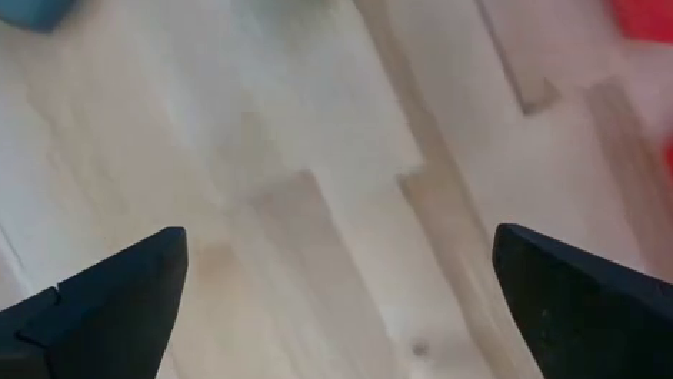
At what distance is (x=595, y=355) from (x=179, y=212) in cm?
15.5

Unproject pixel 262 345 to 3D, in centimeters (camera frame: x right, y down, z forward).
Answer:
(-3.2, 6.7, 20.2)

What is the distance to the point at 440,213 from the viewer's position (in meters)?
0.197

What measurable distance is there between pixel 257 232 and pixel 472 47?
0.375 feet

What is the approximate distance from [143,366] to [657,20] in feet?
0.611

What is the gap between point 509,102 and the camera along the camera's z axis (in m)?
0.191

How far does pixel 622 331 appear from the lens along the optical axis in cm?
7.4

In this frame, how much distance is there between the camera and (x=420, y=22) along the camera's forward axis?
0.184m

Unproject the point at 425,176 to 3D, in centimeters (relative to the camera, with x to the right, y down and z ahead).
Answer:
(3.6, -0.5, 19.4)

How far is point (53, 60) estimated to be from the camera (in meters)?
0.177

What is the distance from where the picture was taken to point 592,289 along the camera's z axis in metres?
0.080

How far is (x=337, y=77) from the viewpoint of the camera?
0.186 meters

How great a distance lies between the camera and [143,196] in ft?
0.618

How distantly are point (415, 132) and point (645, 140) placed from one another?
0.312 ft

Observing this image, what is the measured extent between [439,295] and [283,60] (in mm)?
117

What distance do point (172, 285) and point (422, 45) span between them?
13.7cm

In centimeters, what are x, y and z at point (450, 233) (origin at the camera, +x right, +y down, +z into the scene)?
(4.7, 1.8, 19.9)

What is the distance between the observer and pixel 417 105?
18.9cm
